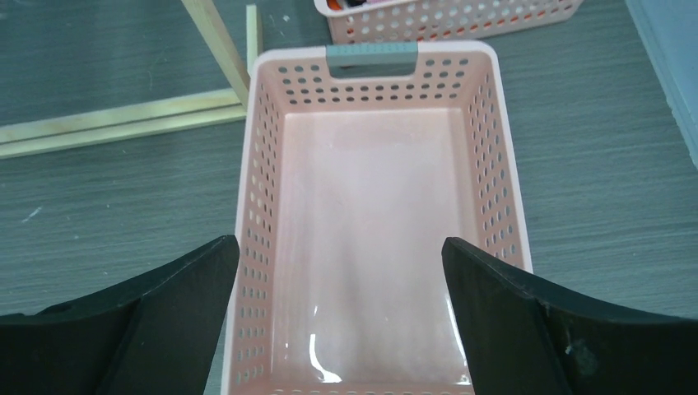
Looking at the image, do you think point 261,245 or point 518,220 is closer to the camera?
point 518,220

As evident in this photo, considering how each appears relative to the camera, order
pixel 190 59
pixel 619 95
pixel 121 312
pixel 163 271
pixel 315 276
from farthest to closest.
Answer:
pixel 190 59, pixel 619 95, pixel 315 276, pixel 163 271, pixel 121 312

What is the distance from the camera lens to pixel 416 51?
0.995 feet

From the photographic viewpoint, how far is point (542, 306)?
0.08 m

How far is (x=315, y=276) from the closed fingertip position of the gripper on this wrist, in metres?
0.19

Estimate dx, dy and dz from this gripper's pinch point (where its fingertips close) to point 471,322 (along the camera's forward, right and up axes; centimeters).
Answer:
(-3.1, 4.5, -2.3)

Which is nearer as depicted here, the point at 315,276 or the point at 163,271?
the point at 163,271

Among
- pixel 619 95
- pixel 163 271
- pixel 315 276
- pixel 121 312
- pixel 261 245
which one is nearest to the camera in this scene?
pixel 121 312

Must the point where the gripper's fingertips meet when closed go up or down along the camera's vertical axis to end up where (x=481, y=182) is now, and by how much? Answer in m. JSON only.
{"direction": "up", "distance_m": 0.036}

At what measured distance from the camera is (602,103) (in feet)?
1.21

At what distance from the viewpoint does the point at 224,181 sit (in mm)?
371

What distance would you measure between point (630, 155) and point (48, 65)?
667 mm

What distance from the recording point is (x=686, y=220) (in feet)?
1.07

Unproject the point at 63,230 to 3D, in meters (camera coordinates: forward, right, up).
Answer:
(0.366, -0.292, -0.029)

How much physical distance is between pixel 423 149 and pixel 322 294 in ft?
0.57

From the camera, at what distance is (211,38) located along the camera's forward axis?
26.9cm

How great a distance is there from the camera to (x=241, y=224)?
26.5 centimetres

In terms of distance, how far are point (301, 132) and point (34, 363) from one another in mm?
339

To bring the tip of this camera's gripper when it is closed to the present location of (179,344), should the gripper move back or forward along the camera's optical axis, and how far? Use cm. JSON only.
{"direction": "back", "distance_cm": 5.1}

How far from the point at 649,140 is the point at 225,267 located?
42.0cm

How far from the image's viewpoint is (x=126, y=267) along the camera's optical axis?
349mm

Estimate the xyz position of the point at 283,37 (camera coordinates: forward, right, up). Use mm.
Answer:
(424, -73, 197)

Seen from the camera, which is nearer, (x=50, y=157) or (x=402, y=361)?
(x=402, y=361)

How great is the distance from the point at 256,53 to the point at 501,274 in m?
0.37

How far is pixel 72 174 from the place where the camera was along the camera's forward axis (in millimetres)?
386

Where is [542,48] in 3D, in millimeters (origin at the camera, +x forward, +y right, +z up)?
(393, 220, 172)

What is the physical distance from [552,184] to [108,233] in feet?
1.47
